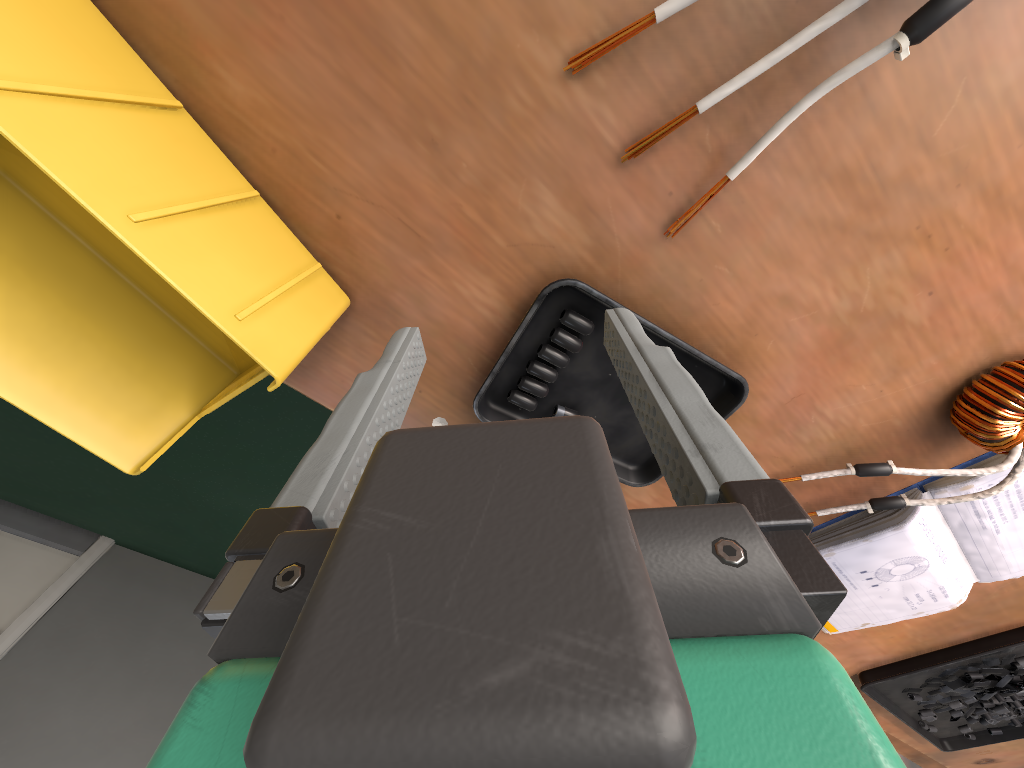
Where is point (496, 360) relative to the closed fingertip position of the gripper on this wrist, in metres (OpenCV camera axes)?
(-0.015, 0.000, 0.179)

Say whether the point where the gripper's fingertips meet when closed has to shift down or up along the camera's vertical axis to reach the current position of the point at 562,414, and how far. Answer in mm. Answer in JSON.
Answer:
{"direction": "down", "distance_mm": 51}

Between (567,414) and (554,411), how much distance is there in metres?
0.014

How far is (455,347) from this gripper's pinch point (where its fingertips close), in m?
0.180

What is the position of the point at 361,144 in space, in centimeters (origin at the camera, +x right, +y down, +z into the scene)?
(-10.3, -16.3, 25.4)

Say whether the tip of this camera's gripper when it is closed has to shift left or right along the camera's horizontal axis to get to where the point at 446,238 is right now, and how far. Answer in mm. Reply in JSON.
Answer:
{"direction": "left", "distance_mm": 51}

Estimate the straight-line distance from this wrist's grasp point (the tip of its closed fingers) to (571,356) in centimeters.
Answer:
18.2

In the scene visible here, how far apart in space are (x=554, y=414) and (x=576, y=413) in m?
0.022

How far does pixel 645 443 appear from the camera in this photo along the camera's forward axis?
15.71 inches

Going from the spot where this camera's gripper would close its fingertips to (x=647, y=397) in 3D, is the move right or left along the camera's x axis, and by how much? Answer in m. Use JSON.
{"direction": "right", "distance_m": 0.040}

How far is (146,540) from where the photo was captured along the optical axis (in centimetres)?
172.9

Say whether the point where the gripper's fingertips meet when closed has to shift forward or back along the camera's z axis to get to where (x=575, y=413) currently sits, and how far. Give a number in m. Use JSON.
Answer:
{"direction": "forward", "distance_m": 0.198}

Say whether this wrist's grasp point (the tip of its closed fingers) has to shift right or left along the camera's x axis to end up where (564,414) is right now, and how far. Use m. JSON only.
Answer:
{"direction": "right", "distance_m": 0.051}

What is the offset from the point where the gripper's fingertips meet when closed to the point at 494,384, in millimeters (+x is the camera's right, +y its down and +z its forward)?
(-17, 22, 190)

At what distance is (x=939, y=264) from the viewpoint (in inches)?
11.76

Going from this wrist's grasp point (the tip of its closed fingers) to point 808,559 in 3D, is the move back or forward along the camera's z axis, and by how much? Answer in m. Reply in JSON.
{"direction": "back", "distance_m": 0.104}

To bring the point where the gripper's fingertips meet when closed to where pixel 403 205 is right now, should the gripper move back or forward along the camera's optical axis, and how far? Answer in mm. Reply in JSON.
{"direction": "forward", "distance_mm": 108}

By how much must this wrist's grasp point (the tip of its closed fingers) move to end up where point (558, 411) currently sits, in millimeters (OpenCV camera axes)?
(45, 48, 193)

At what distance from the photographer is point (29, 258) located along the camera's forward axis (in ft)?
0.829
